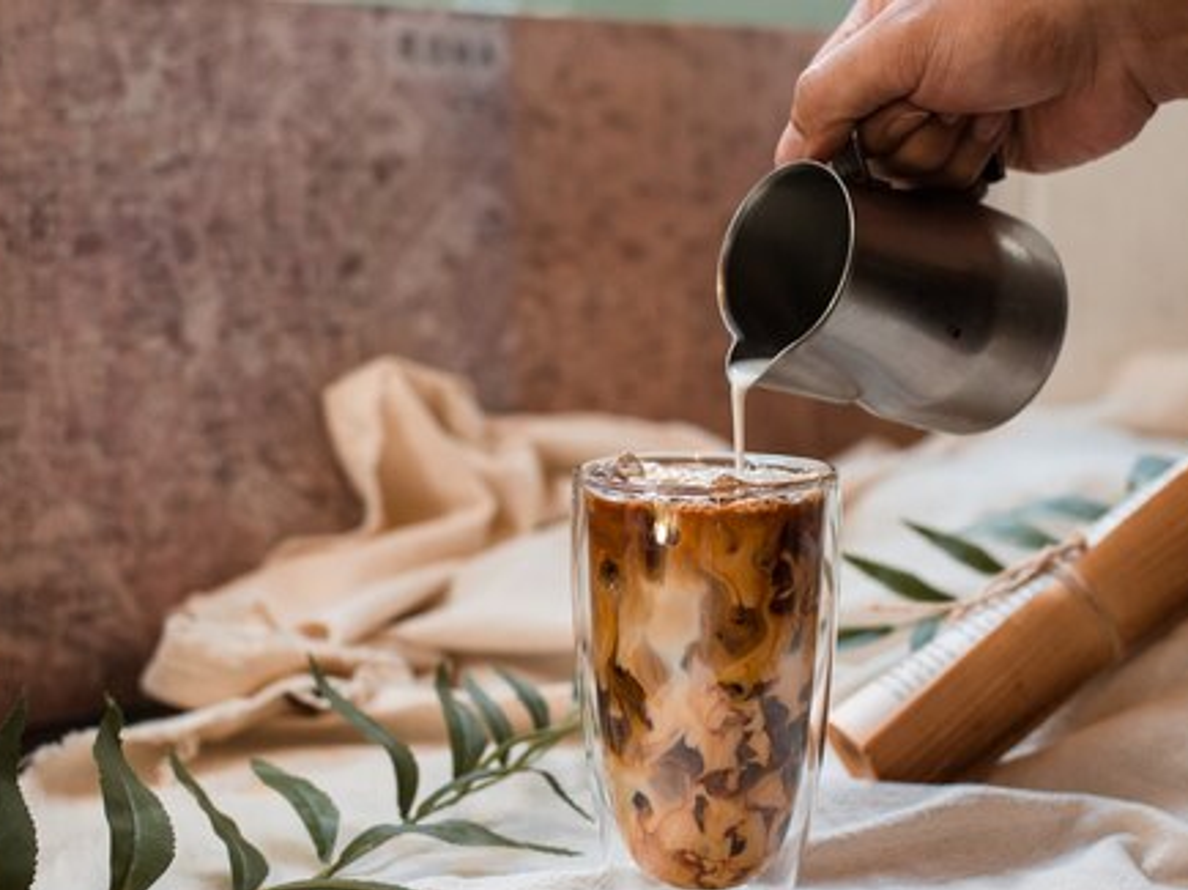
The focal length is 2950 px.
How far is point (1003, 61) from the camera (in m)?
0.866
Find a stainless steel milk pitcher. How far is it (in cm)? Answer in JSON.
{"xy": [891, 297], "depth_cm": 85.9}
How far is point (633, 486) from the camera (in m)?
0.825
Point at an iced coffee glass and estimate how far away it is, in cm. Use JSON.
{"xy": [704, 669], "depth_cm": 81.7}
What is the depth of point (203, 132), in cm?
114.8
